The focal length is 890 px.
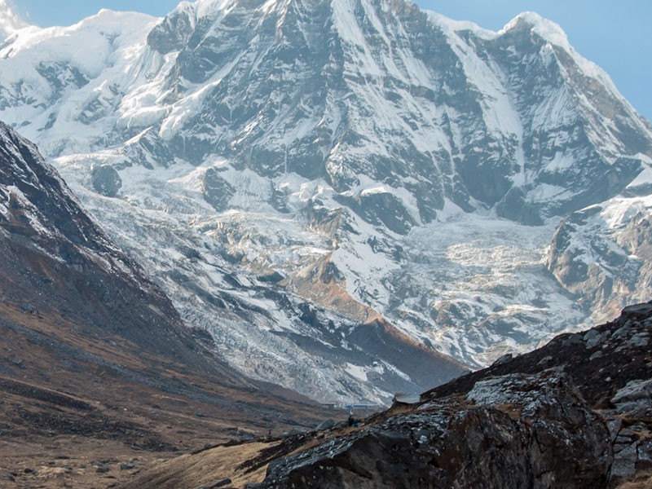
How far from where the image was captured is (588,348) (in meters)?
47.1

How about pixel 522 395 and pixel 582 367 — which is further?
pixel 582 367

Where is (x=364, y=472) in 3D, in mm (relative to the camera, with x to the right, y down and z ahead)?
(690, 4257, 16979)

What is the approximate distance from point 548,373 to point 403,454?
282 inches

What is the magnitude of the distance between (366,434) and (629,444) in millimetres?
10853

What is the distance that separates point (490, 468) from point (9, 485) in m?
65.7

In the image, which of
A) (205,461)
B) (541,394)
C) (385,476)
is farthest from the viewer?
(205,461)

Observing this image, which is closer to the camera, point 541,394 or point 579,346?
point 541,394

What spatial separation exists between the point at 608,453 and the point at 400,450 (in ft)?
22.8

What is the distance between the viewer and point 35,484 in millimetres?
75082

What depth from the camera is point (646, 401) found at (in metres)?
32.4

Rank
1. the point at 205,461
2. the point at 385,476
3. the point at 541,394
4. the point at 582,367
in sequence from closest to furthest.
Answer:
the point at 385,476 → the point at 541,394 → the point at 582,367 → the point at 205,461

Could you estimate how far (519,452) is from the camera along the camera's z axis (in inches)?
763

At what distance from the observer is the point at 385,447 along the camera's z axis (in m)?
17.2

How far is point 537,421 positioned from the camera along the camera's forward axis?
20438 millimetres

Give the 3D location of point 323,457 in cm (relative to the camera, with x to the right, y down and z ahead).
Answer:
(-8, 405, 1713)

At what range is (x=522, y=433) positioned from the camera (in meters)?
19.7

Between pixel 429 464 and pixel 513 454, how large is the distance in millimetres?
2536

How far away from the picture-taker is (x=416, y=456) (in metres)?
17.4

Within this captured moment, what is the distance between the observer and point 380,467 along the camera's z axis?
56.1 feet

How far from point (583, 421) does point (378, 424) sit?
601 cm

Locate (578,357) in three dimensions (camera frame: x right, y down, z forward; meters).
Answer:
(12.17, 5.54, 46.19)

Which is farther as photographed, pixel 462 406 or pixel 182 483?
pixel 182 483
